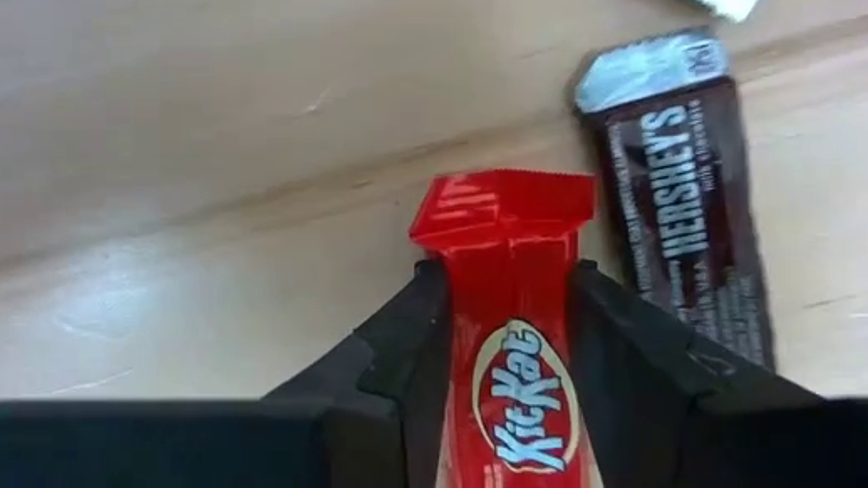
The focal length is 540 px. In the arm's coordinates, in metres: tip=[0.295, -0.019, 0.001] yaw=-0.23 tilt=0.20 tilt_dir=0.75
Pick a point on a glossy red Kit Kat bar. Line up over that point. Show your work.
Glossy red Kit Kat bar: pixel (508, 322)
Spot straight below the gripper: (509, 286)
Offset right in the picture ≈ -0.003 m
Offset up in the picture ≈ -0.002 m
Picture right, in the arm's axes = (cos(yaw), sin(yaw)) = (cos(-0.23), sin(-0.23)) = (0.974, -0.228)
Picture up, in the arm's axes = (-sin(yaw), cos(yaw)) = (0.228, 0.974)
Move = offset right × picture right + offset up × picture up = -0.003 × (0.974, -0.228) + (-0.002) × (0.228, 0.974) = (-0.003, -0.001) m
New position = tip + move = (0.295, -0.019) + (-0.003, -0.001) = (0.292, -0.020) m
Distance to move = √((-0.003)² + (-0.001)²) = 0.003 m
Lined up before moving (within 0.02 m)? 0.003 < 0.02, so yes
